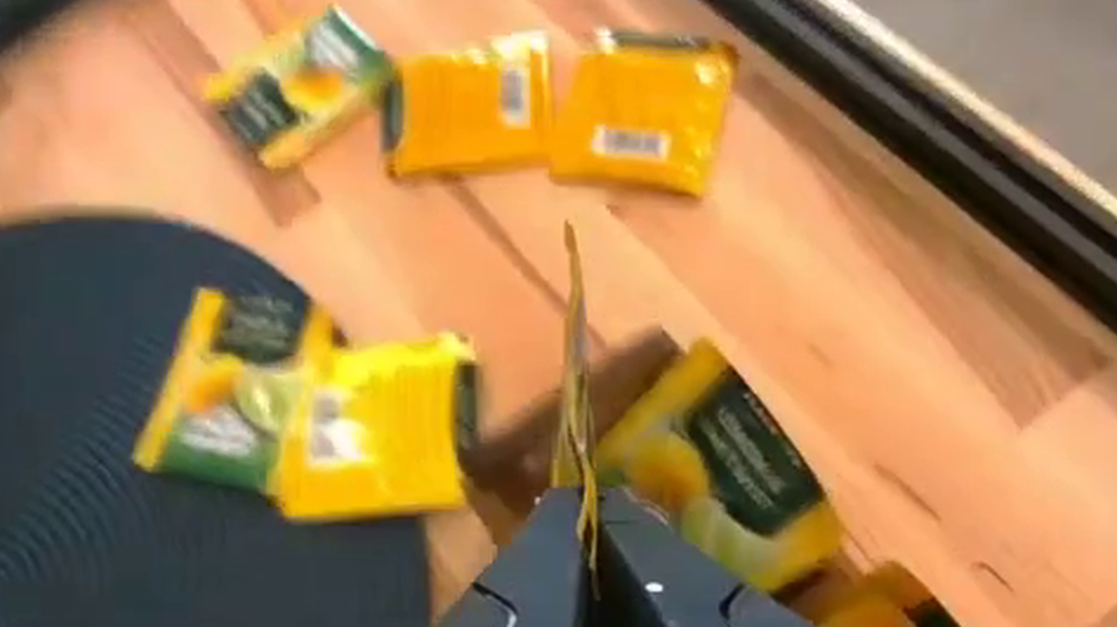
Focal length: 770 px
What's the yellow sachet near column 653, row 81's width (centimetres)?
Roughly 6.4 centimetres

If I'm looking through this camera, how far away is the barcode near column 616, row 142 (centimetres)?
Roughly 30.9 centimetres

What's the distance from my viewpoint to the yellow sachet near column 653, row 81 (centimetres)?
Roughly 31.7 centimetres

